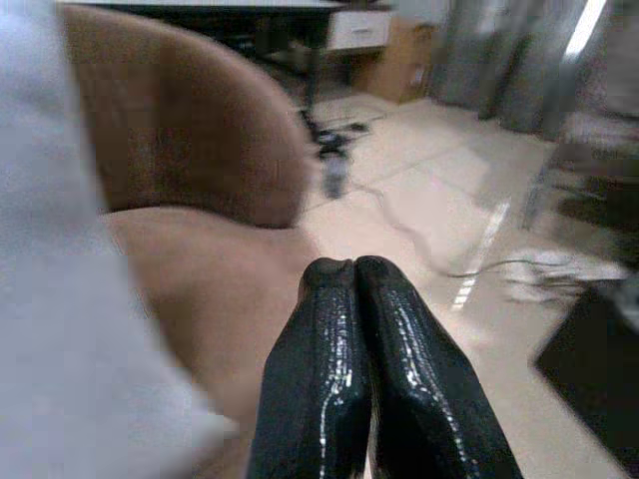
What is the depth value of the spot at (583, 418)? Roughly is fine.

Roughly 0.95 metres.

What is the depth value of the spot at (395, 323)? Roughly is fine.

Roughly 0.07 metres.

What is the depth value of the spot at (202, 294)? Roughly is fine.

Roughly 0.64 metres.

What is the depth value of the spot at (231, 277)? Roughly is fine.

Roughly 0.68 metres.

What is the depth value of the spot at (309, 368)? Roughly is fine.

Roughly 0.06 metres.

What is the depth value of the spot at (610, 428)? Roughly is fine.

Roughly 0.89 metres.

